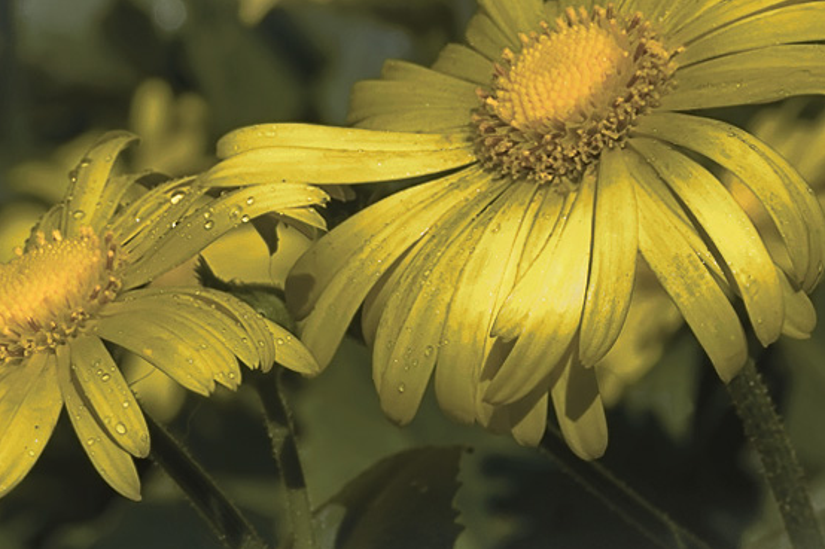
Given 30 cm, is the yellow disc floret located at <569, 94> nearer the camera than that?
Yes.

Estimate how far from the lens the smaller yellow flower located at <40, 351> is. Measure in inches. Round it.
Roughly 6 in.

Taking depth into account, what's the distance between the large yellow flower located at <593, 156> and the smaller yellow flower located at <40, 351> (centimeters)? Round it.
I'd say 4 cm.

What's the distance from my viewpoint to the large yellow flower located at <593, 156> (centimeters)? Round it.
Estimated at 15 cm.

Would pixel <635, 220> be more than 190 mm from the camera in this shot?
No.

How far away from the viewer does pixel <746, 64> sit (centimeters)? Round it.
Pixel <746, 64> sits about 14 cm away.

